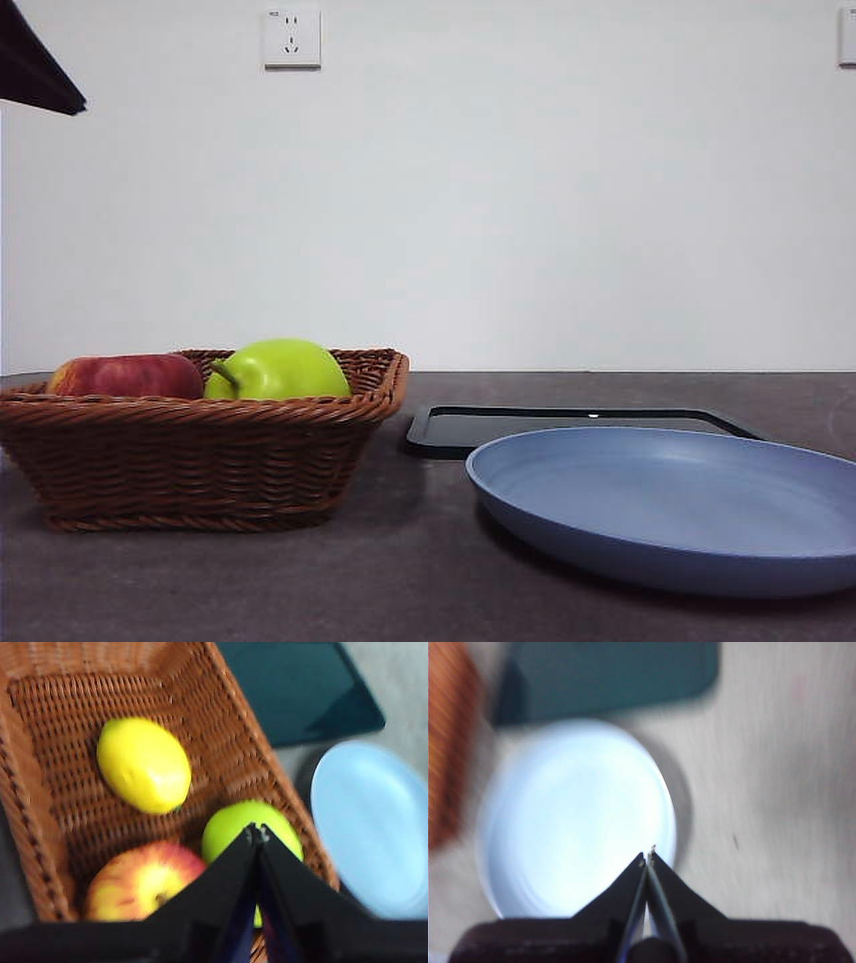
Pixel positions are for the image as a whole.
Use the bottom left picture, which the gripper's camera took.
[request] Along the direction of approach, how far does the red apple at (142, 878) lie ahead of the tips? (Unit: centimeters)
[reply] 8.2 centimeters
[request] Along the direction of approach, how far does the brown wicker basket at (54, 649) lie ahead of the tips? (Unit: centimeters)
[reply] 23.3 centimeters
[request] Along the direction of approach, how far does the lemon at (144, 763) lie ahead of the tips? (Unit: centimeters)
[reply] 15.3 centimeters
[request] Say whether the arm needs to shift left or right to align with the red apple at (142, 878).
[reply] Left
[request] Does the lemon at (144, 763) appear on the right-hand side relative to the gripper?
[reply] No
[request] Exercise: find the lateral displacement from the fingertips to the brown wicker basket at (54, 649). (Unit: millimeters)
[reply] 161 millimeters left
